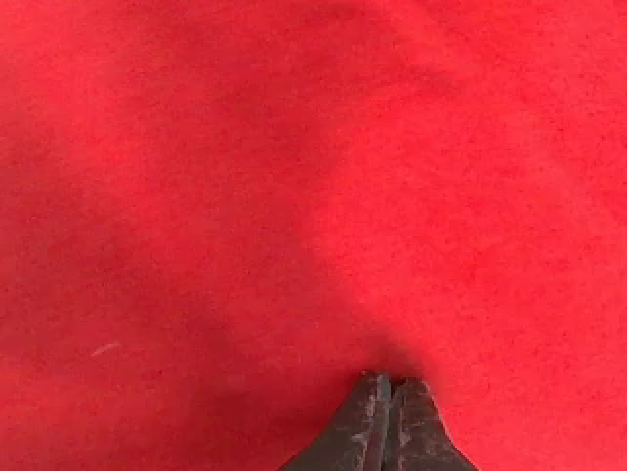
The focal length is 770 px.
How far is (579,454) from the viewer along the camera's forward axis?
0.15 m

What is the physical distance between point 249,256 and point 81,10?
44 millimetres

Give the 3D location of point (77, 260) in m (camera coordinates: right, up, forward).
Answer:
(-0.037, -0.004, 0.128)

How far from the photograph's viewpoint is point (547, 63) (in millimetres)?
130

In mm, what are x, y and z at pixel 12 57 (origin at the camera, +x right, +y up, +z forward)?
(-43, 25, 120)

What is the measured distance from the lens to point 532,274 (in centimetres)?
13.6

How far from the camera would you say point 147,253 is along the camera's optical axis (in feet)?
0.42

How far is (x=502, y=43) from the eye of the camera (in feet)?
0.42

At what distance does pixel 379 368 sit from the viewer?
0.448 ft

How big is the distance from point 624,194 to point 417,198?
4.0 cm

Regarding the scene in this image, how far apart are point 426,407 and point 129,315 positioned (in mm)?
51

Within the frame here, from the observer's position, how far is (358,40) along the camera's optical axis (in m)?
0.12

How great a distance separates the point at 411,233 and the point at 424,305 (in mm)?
13

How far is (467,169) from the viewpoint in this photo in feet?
0.43

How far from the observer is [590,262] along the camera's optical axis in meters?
0.14

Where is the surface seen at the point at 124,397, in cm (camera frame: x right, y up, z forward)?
(-3.2, -2.8, 13.3)

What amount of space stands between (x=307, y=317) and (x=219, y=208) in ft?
0.08

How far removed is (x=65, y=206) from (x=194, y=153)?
21 millimetres
